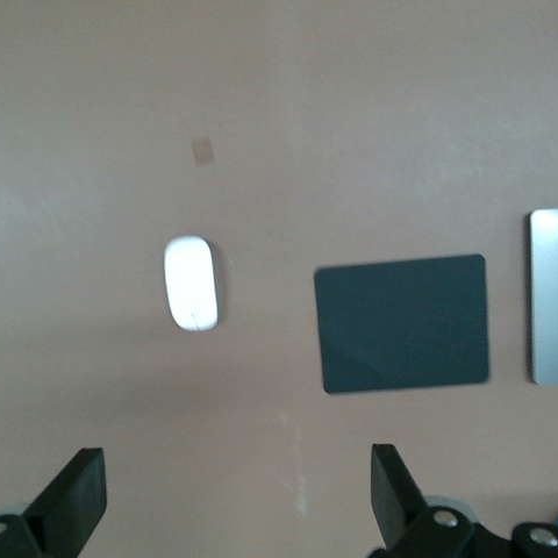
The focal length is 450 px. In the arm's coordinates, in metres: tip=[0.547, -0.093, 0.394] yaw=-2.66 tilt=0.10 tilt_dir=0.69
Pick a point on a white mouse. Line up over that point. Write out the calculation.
White mouse: at (188, 258)
Spot straight below the gripper: (290, 298)
Gap right in the image: about -0.124 m
Gap up in the image: about 0.052 m
Image right, in the arm's axes = (cos(yaw), sin(yaw)) = (cos(-2.66), sin(-2.66)) = (-0.886, -0.463)
Image up, in the arm's axes = (-sin(yaw), cos(yaw)) = (0.463, -0.886)
Move = gap right * image right + gap up * image up = -0.124 * (-0.886, -0.463) + 0.052 * (0.463, -0.886) = (0.134, 0.011) m
Goal = tip + move = (0.547, -0.093) + (0.134, 0.011) = (0.681, -0.082) m
Distance to move = sqrt(0.134^2 + 0.011^2) = 0.134 m
Lined up already (within 0.02 m)? 0.134 >= 0.02, so no
